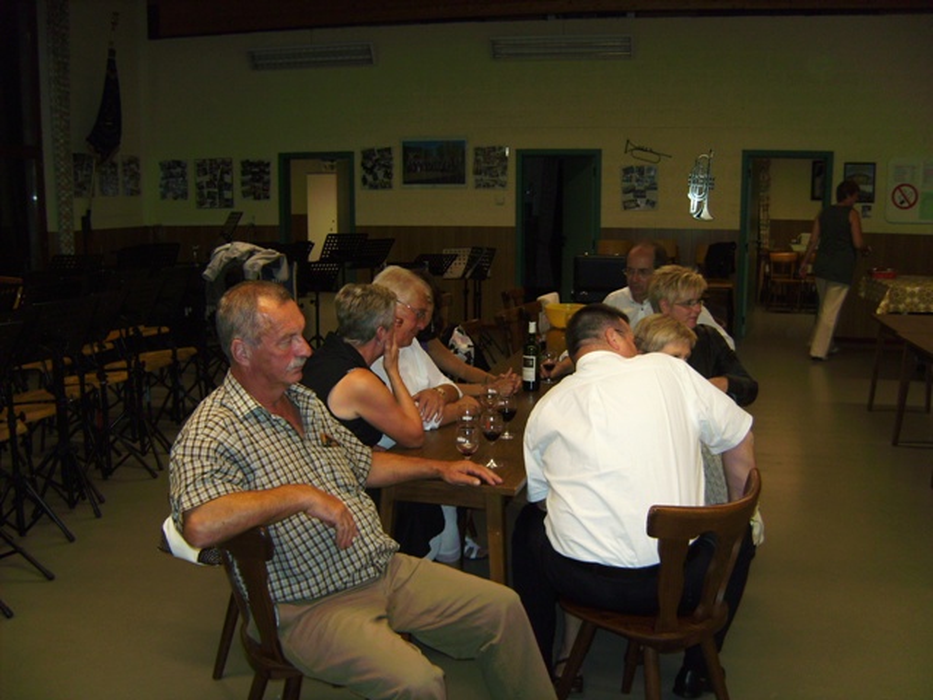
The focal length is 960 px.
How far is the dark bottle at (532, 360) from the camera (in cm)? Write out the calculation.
Endpoints: (531, 320), (530, 391)
True size ≈ 30.2 cm
Size in the image = √((531 − 530)² + (391 − 320)²) = 71 px
Depth = focal length × true size / size in the image = 960 × 30.2 / 71 = 408.3 cm
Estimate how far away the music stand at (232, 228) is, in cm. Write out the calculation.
Endpoints: (236, 211), (223, 242)
True size ≈ 42.7 cm
Size in the image = √((236 − 223)² + (242 − 211)²) = 34 px
Depth = focal length × true size / size in the image = 960 × 42.7 / 34 = 1205.6 cm
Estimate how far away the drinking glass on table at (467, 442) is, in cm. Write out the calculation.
Endpoints: (467, 425), (467, 458)
True size ≈ 10.3 cm
Size in the image = 458 − 425 = 33 px
Depth = focal length × true size / size in the image = 960 × 10.3 / 33 = 299.6 cm
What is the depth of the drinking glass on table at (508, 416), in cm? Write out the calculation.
Endpoints: (506, 395), (508, 440)
True size ≈ 15.2 cm
Size in the image = √((508 − 506)² + (440 − 395)²) = 45 px
Depth = focal length × true size / size in the image = 960 × 15.2 / 45 = 324.3 cm
